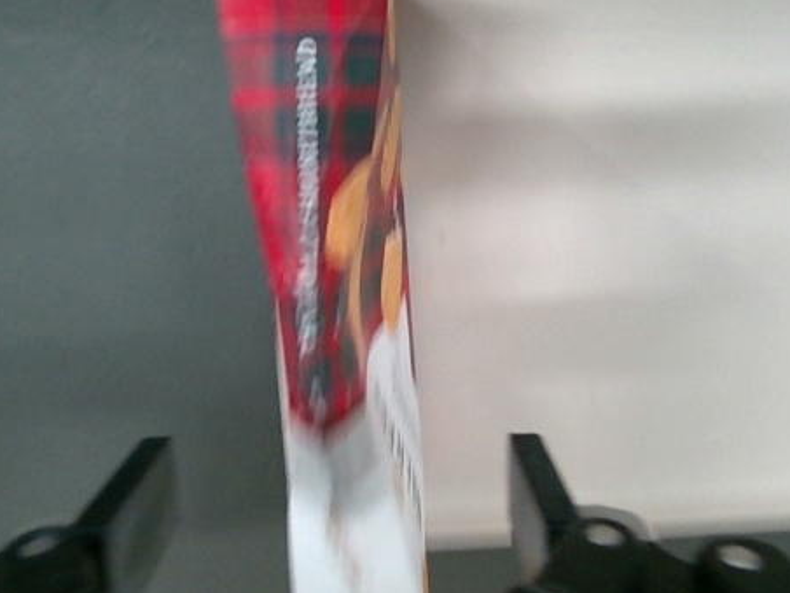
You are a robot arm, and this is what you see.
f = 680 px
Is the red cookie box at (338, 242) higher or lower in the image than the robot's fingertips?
higher
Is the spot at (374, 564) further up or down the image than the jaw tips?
down
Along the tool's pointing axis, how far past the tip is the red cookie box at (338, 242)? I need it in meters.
about 0.011 meters
